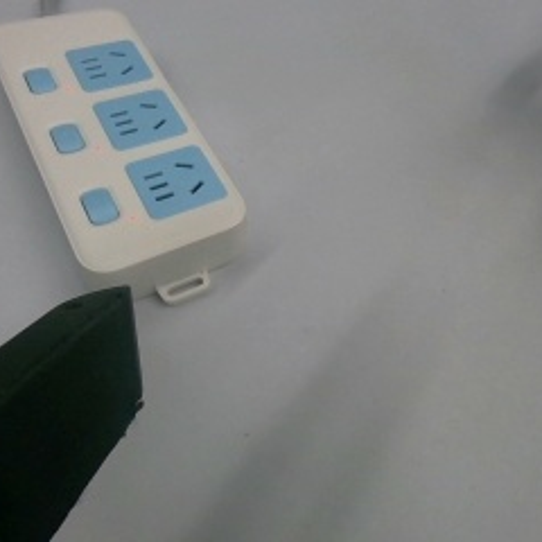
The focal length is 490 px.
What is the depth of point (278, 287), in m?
0.23
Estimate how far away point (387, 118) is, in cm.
30.5
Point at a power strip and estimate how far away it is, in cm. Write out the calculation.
Position in the image: (145, 197)
Opposite edges: (46, 182), (191, 120)
Size in the image = √((191 - 46)² + (182 - 120)²) = 158 px
True size ≈ 7.0 cm
Distance from the camera = focal length × true size / size in the image = 490 × 7.0 / 158 = 21.7 cm
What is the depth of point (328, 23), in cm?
34.7
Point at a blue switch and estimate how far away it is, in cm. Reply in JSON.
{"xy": [100, 204], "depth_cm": 20.2}
